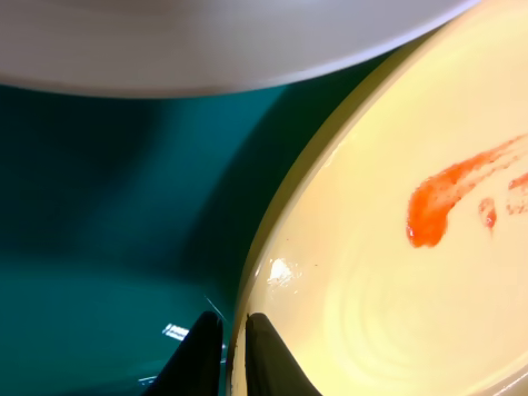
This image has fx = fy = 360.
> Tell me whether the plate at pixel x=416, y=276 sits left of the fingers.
No.
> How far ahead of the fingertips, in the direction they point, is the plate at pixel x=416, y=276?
3.2 centimeters.
